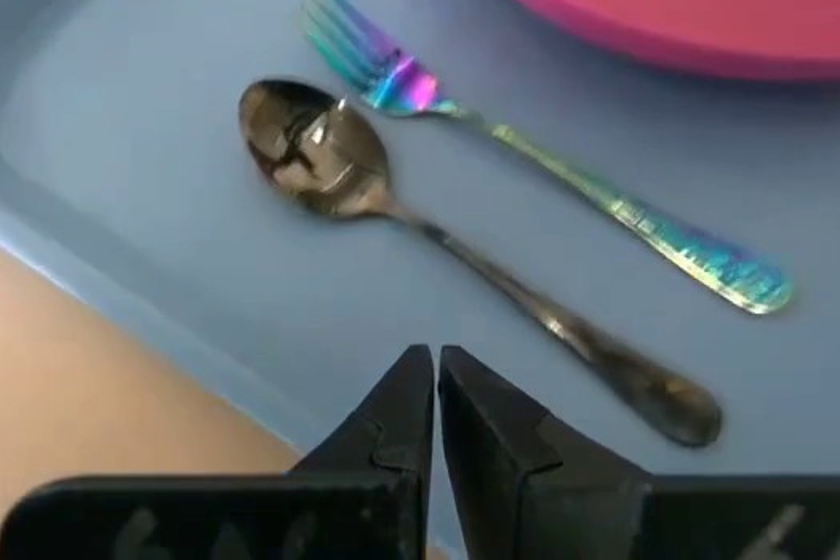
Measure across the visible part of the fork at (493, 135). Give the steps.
Physical size ≈ 21.6 cm
Endpoints: (305, 17), (772, 311)
Size in the image = √((772 − 305)² + (311 − 17)²) = 552 px
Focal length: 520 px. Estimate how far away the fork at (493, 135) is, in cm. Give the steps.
Distance = focal length × physical size ÷ size in the image = 520 × 21.6 ÷ 552 = 20.3 cm
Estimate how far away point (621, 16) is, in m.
0.157
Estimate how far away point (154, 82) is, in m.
0.233
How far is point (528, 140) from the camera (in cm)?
20.5
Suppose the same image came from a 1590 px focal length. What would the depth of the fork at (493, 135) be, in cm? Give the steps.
Distance = focal length × physical size ÷ size in the image = 1590 × 21.6 ÷ 552 = 62.2 cm
